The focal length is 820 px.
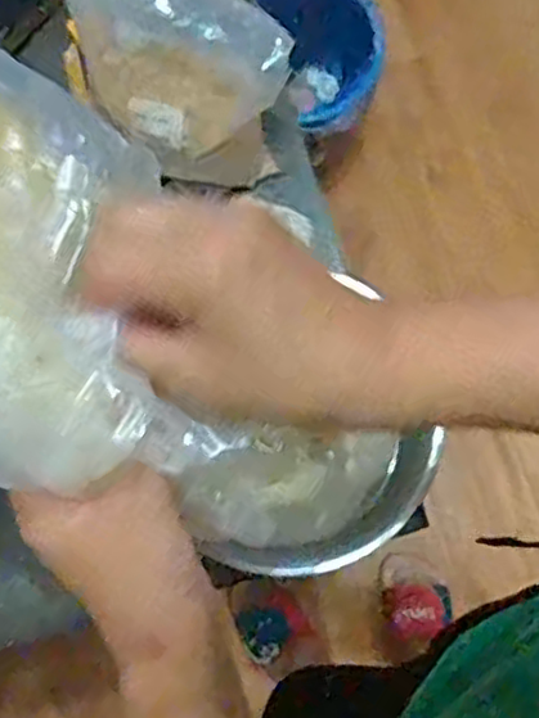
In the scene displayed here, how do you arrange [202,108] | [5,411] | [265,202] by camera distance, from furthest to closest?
[265,202]
[202,108]
[5,411]

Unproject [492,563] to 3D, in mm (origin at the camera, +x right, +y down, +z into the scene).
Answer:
(353, 330, 1303)

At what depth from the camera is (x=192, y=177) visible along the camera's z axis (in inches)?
25.19

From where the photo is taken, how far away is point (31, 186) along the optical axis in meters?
0.290

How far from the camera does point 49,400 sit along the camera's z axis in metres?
0.307

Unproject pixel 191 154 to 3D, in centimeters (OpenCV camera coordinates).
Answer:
(-5.8, -14.5, 59.8)

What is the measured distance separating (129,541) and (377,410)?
0.381 ft

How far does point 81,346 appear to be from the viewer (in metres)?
0.312

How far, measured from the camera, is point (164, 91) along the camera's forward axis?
0.590 m

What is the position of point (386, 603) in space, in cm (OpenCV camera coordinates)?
(18.6, 39.7, 130.7)

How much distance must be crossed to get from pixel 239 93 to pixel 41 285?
342 mm

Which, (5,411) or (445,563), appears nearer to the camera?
(5,411)

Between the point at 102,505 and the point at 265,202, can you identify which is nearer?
the point at 102,505

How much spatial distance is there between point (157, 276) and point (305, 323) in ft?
0.180

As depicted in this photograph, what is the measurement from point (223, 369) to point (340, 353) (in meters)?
0.043

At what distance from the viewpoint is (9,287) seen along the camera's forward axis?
0.299m

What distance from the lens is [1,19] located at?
794 millimetres

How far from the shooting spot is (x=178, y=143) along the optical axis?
589mm

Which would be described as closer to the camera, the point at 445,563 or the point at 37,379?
the point at 37,379

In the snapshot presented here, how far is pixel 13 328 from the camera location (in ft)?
0.987

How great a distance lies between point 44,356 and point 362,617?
1100 millimetres

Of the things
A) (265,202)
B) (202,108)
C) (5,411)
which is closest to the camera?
(5,411)

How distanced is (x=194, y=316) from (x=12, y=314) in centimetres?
6.8
